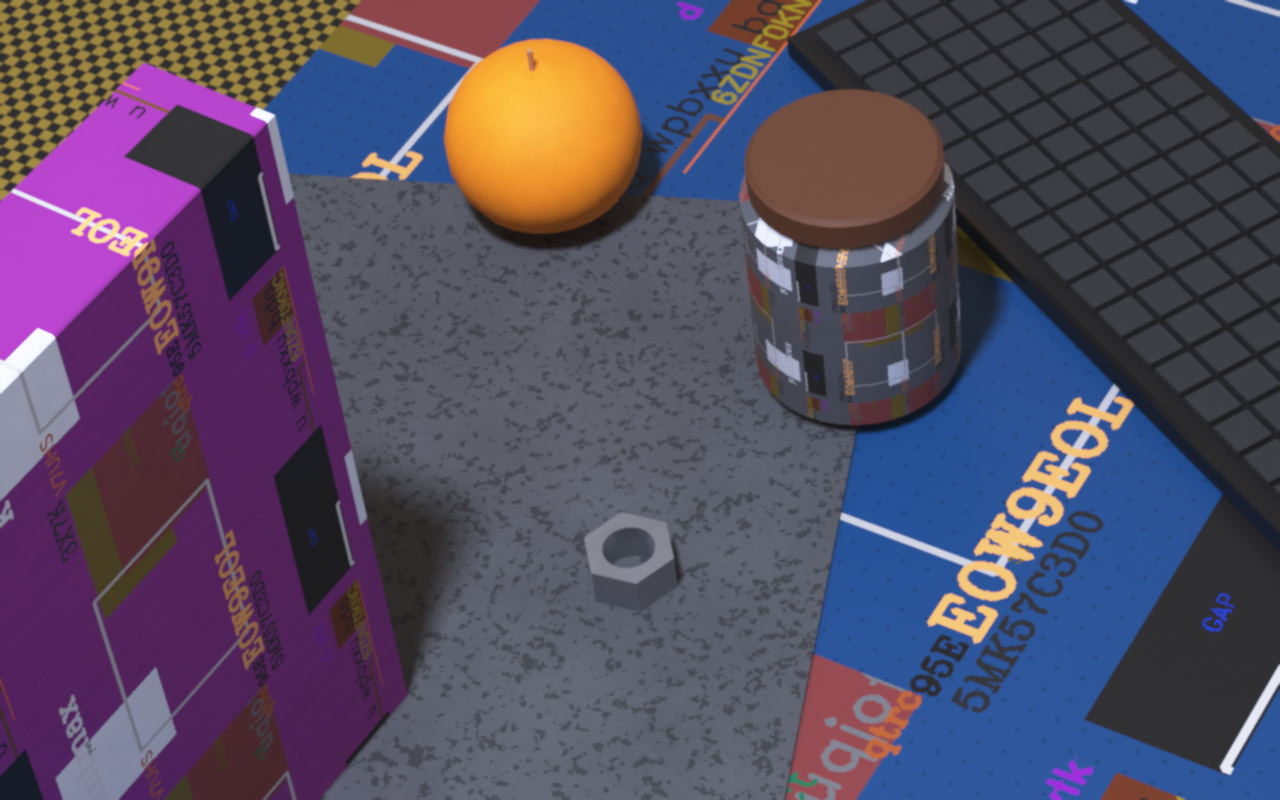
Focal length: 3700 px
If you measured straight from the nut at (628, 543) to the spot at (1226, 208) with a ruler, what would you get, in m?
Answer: About 0.29 metres.
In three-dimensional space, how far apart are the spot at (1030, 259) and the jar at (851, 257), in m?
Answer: I'd say 0.14 metres.
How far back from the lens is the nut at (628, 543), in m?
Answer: It's 1.43 metres away.
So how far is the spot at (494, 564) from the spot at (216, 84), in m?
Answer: Straight line: 1.40 metres.
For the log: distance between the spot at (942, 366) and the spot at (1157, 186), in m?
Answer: It's about 0.14 metres.
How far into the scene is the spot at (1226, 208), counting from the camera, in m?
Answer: Looks like 1.51 metres.
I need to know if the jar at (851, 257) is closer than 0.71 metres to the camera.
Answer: no
